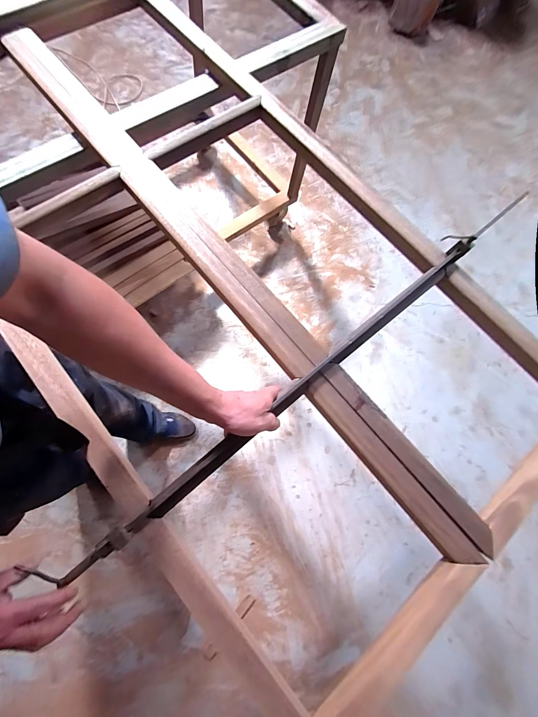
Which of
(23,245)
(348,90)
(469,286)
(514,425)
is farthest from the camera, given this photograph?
(348,90)

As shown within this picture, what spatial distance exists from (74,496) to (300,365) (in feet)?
3.44

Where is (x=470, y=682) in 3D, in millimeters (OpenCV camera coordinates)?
(640, 1051, 961)

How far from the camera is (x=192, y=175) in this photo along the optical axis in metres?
1.51

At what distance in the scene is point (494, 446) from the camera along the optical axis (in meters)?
1.26

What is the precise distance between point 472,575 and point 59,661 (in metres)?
1.32

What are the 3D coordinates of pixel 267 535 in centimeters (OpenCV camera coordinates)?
(-1.5, 65.6, 105.1)

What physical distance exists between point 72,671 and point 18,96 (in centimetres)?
254.1

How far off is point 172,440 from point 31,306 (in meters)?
0.95

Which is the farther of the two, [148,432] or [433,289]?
[433,289]

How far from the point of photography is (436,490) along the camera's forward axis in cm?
44.8

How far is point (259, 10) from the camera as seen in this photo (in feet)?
6.07

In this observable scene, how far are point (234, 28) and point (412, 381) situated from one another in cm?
243.2

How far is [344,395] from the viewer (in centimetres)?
47.1

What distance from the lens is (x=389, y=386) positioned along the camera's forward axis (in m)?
1.29

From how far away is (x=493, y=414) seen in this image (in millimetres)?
1310

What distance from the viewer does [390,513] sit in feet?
3.66

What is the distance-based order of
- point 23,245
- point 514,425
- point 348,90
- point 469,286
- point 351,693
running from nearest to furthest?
point 23,245 → point 351,693 → point 469,286 → point 514,425 → point 348,90

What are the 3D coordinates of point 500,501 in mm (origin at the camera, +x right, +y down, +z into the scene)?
(350, 222, 469)

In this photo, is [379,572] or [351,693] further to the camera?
[379,572]

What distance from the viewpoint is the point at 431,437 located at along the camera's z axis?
1.24 m

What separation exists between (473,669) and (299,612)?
0.58 m

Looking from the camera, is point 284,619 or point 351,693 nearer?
point 351,693
